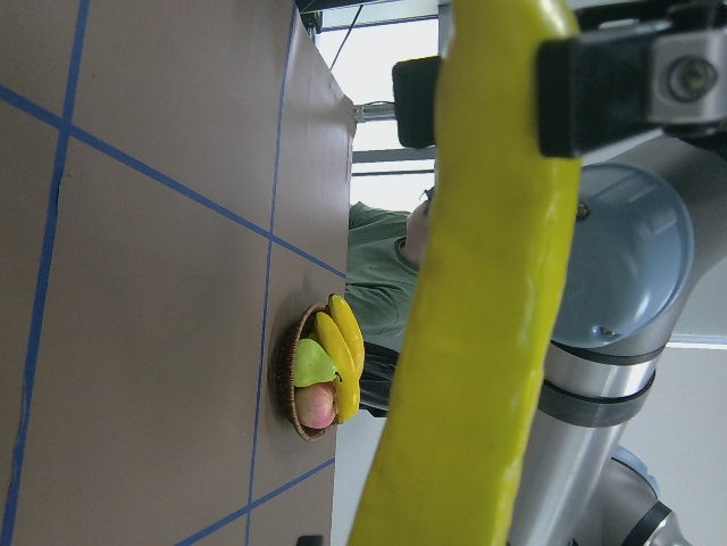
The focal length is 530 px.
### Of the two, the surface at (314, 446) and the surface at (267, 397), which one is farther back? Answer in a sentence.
I think the surface at (314, 446).

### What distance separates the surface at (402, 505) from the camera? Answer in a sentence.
I'd estimate 142 mm.

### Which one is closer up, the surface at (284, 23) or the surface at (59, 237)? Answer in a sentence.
The surface at (59, 237) is closer to the camera.

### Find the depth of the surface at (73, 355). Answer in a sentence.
The surface at (73, 355) sits about 445 mm away.

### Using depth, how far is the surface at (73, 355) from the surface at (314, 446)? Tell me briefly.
About 633 mm apart.

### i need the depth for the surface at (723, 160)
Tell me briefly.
Close to 243 mm.

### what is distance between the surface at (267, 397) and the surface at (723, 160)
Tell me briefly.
691 mm or so.

